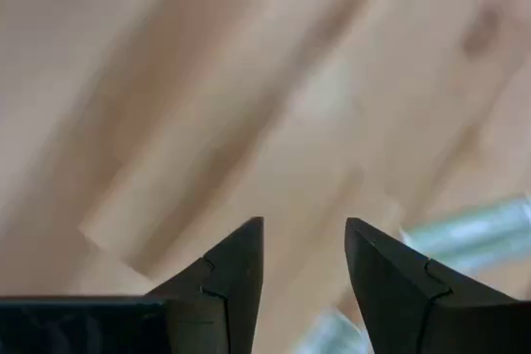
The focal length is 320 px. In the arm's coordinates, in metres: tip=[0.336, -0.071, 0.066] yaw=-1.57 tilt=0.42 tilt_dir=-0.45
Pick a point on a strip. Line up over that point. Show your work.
Strip: pixel (472, 233)
Spot straight below the gripper: (272, 218)
Error right in the image ≈ 0.120 m
Error up in the image ≈ -0.011 m
Image right, in the arm's axes = (cos(yaw), sin(yaw)) = (cos(-1.57), sin(-1.57)) = (0.001, -1.000)
Image up, in the arm's axes = (-sin(yaw), cos(yaw)) = (1.000, 0.001)
Move = error right * image right + error up * image up = 0.120 * (0.001, -1.000) + (-0.011) * (1.000, 0.001) = (-0.011, -0.120) m
Goal = tip + move = (0.336, -0.071) + (-0.011, -0.120) = (0.325, -0.191) m
Distance to move = sqrt((-0.011)^2 + (-0.120)^2) = 0.121 m
Already lined up (within 0.02 m)? 0.121 >= 0.02, so no
